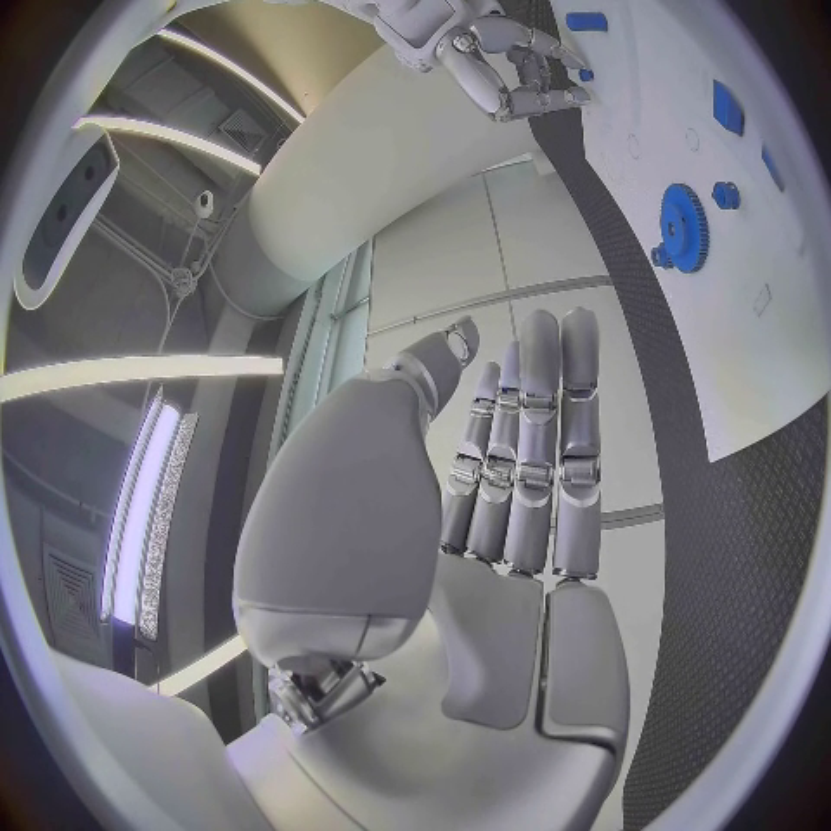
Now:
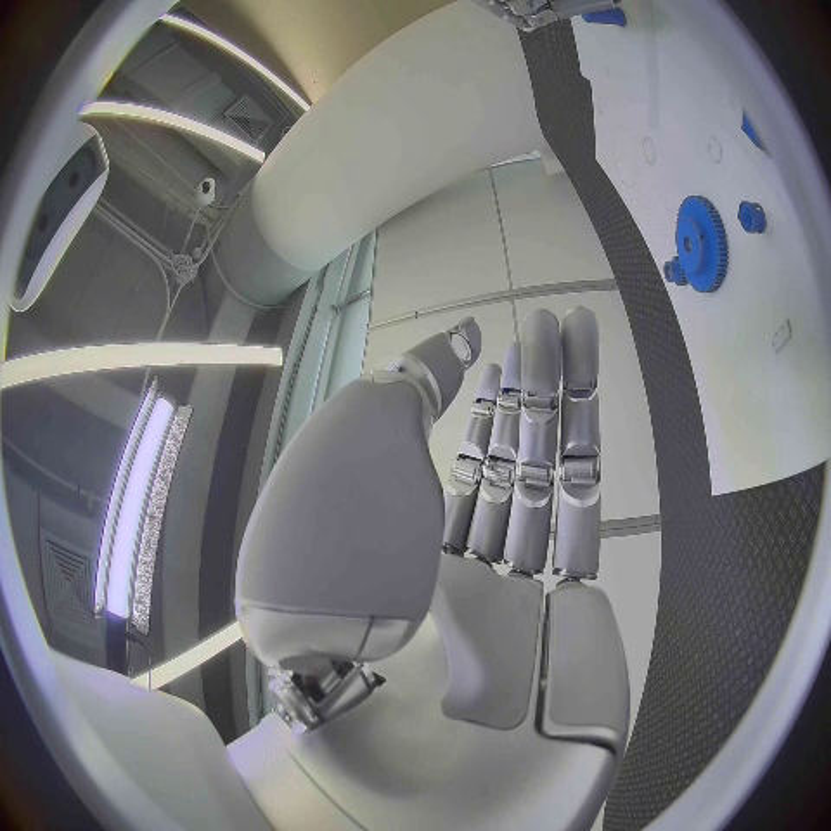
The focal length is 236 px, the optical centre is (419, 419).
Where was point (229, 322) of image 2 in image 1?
[229, 334]
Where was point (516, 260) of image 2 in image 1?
[512, 261]
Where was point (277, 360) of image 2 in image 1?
[278, 370]
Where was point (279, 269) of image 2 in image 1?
[277, 280]
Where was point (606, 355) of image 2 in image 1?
[603, 350]
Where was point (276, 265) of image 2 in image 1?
[274, 276]
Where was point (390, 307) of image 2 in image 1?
[389, 313]
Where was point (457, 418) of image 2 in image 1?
[456, 417]
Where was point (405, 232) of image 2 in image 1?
[402, 239]
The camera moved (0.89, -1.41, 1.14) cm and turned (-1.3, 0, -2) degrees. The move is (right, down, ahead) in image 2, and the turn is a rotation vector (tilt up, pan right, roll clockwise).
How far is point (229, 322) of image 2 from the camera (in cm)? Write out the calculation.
In image 1: (229, 334)
Lens distortion: too large to triangulate
Depth ≈ 150.0 cm
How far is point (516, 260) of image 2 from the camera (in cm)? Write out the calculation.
In image 1: (512, 261)
Lens distortion: too large to triangulate
Depth ≈ 112.2 cm
